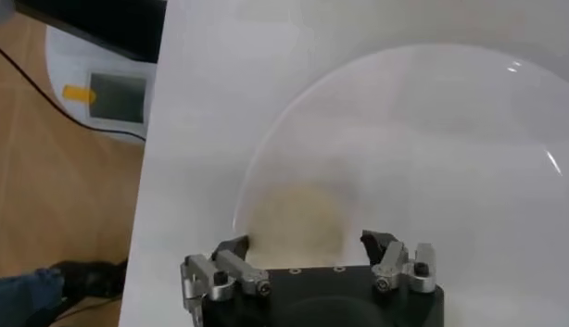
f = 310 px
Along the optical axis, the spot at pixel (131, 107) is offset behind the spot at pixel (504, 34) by 22 inches.
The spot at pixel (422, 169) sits 10 inches from the camera.
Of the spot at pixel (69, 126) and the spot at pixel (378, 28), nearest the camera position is the spot at pixel (378, 28).
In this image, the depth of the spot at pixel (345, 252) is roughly 10 inches.
